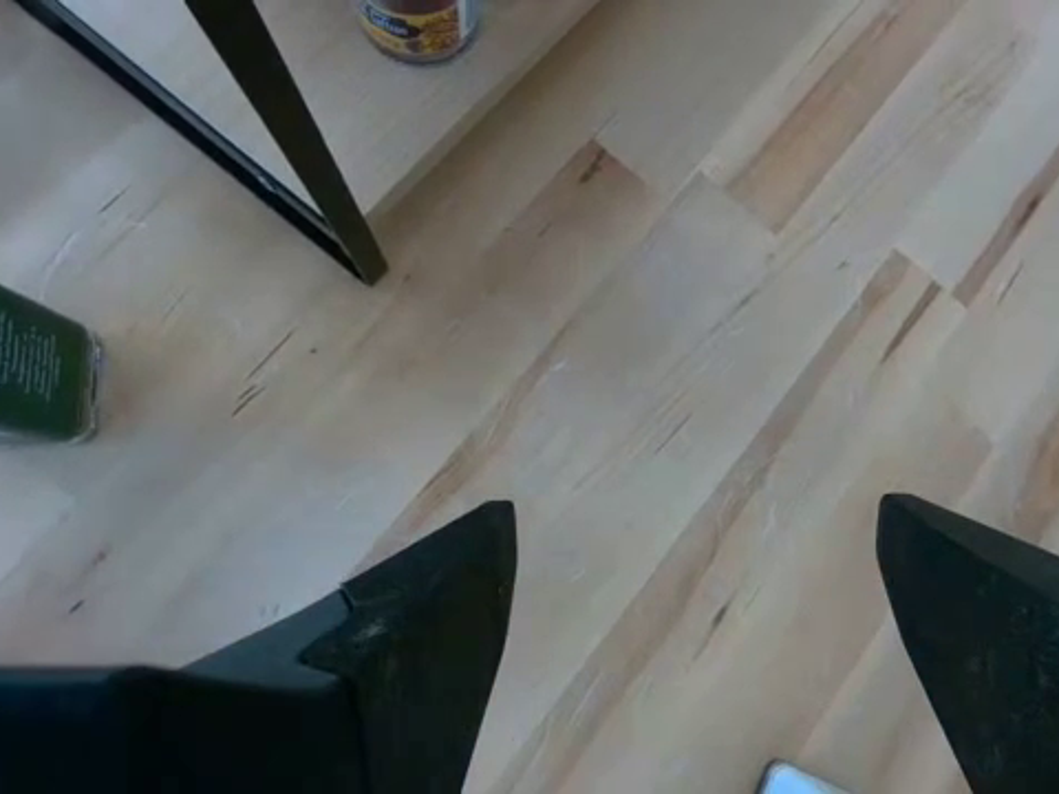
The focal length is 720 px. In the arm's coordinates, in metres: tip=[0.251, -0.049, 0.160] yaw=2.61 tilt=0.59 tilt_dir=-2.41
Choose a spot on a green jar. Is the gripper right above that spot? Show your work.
Green jar: at (5, 351)
Spot straight below the gripper: (564, 544)
Gap right in the picture ≈ -0.169 m
Gap up in the picture ≈ 0.054 m
Picture right, in the arm's axes = (cos(yaw), sin(yaw)) = (cos(2.61), sin(2.61)) = (-0.862, 0.507)
Picture up, in the arm's axes = (-sin(yaw), cos(yaw)) = (-0.507, -0.862)
Move = gap right * picture right + gap up * picture up = -0.169 * (-0.862, 0.507) + 0.054 * (-0.507, -0.862) = (0.118, -0.132) m
Goal = tip + move = (0.251, -0.049) + (0.118, -0.132) = (0.369, -0.181) m
Distance to move = sqrt(0.118^2 + (-0.132)^2) = 0.177 m
Lined up (within 0.02 m)? 0.177 >= 0.02, so no
